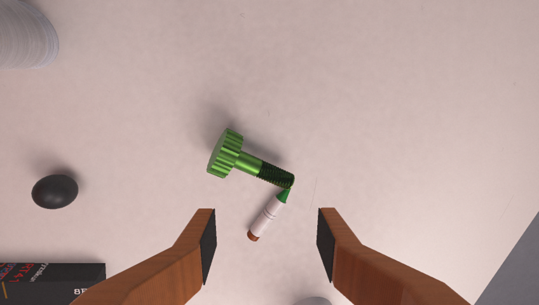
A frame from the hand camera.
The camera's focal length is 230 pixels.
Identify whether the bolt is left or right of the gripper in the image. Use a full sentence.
Relative to my fingers, the bolt is on my left.
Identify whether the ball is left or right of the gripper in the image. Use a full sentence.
Relative to my fingers, the ball is on my left.
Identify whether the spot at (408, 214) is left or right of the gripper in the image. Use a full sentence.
Relative to my fingers, the spot at (408, 214) is on my right.
